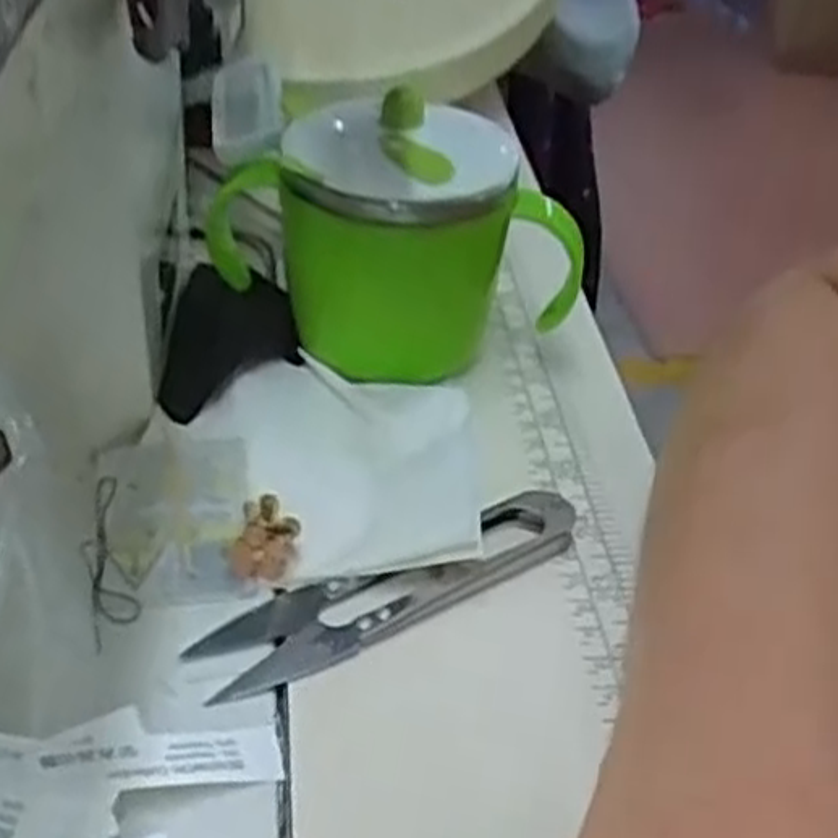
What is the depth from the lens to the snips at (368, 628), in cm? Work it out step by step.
Edges: (185, 661), (561, 495)
Actual span parallel to the image plane ≈ 11.4 cm
Apparent span = sqrt((561 - 185)^2 + (661 - 495)^2) = 411 px
Focal length ≈ 1130 px
Distance = focal length * actual span / apparent span = 1130 * 11.4 / 411 = 31.3 cm
